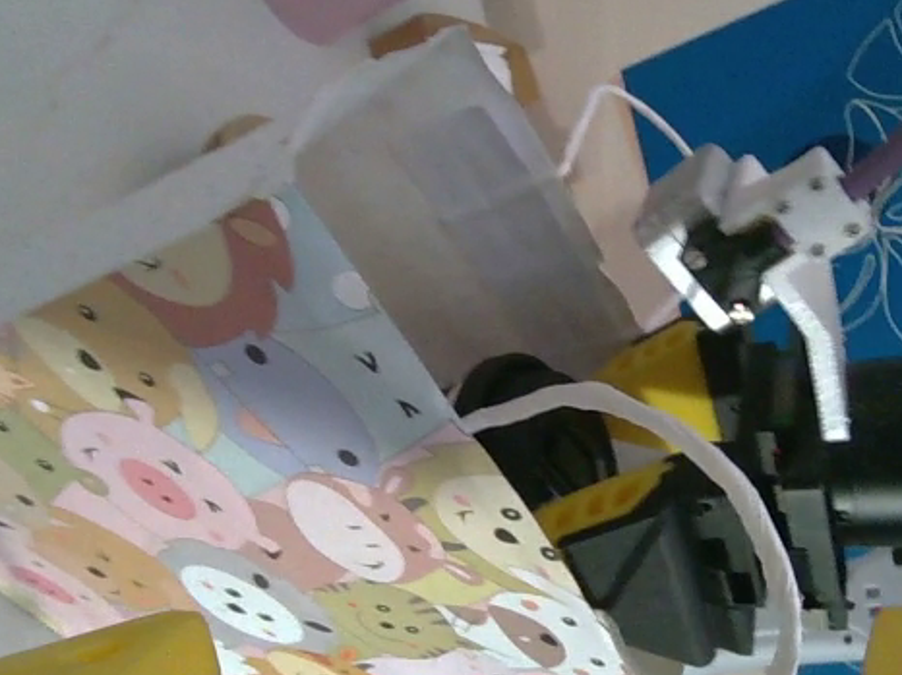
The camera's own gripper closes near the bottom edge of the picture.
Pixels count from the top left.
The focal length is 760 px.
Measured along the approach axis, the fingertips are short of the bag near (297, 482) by 10.1 centimeters.
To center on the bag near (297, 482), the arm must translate left.
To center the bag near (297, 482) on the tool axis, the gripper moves 6.4 centimeters to the left and 4.6 centimeters down.
